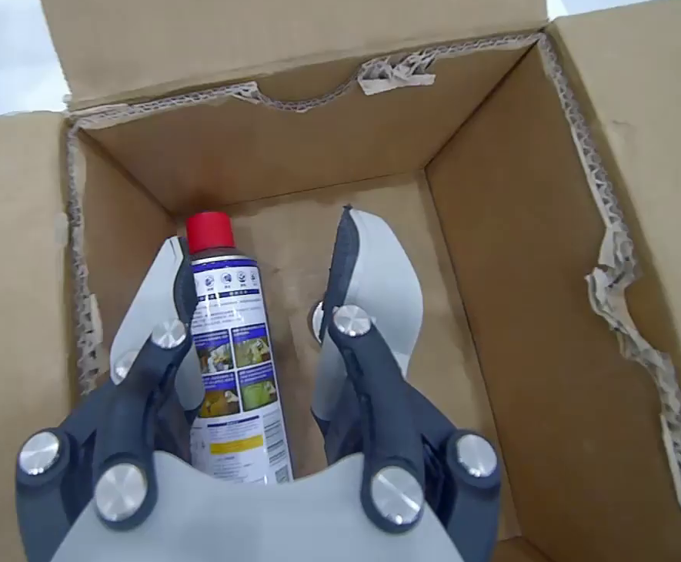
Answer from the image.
The depth of the box @ (526, 281) is 9.0 inches.
Seen from the camera, the spray can @ (233, 349) lies at a depth of 8.7 inches.
The z-distance from the camera to the spot at pixel (548, 61) is 6.7 inches.
As far as I can tell, the spot at pixel (231, 143) is 7.4 inches from the camera.
With the spot at pixel (478, 475) set to zero depth, the spot at pixel (448, 27) sits at 3.3 inches.
When the spot at pixel (452, 202) and the spot at pixel (190, 486) are compared by camera distance, the farther is the spot at pixel (452, 202).
Looking through the camera, the spot at pixel (513, 486) is about 11.5 inches away.
As the crow flies, the box @ (526, 281) to the spray can @ (233, 349) is 6.9 inches.
